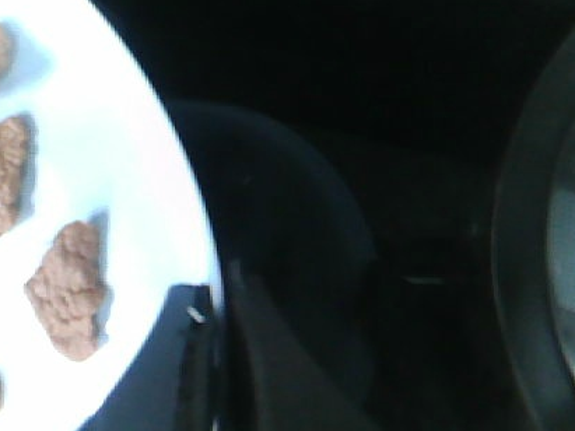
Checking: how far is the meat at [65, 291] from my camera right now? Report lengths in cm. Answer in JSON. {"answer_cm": 13.8}
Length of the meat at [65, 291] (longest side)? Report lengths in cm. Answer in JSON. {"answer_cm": 2.5}
